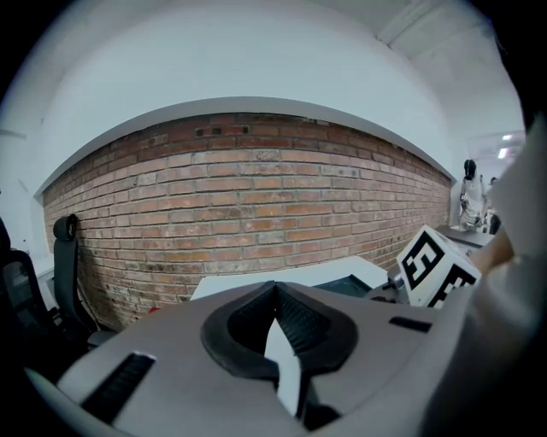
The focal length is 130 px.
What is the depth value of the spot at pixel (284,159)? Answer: approx. 51.8 cm
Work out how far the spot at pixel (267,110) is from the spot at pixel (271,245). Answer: approx. 55.9 cm
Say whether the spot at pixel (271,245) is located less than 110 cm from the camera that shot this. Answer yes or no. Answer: yes
